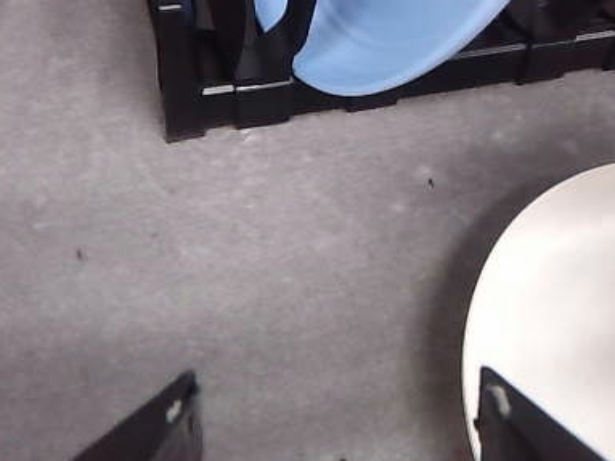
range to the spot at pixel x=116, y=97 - 0.314 m
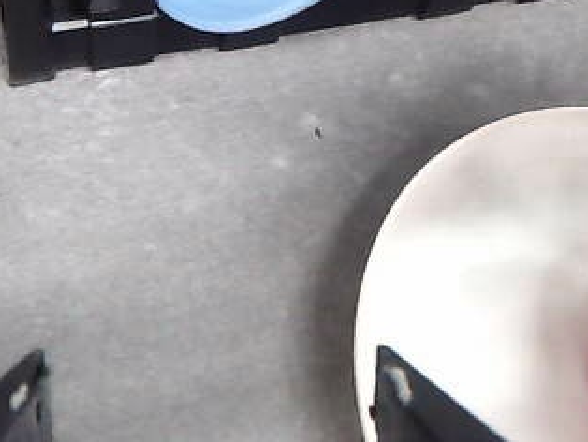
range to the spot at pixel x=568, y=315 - 0.317 m
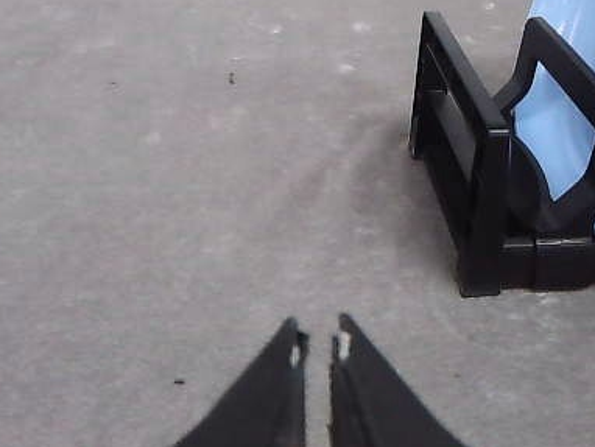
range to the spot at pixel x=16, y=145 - 0.398 m
